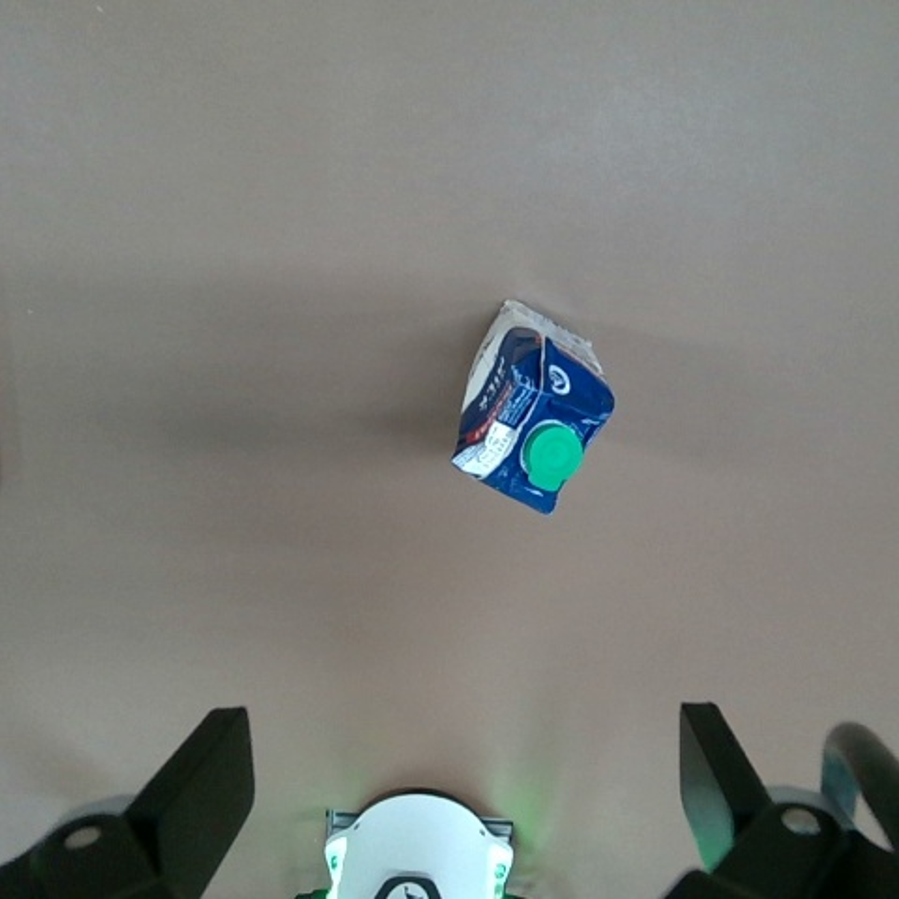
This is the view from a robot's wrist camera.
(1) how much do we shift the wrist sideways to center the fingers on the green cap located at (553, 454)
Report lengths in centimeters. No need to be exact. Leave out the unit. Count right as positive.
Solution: 3
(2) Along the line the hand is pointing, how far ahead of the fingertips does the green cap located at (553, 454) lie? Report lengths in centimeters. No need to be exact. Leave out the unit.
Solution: 23
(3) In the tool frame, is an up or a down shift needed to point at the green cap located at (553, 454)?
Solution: up
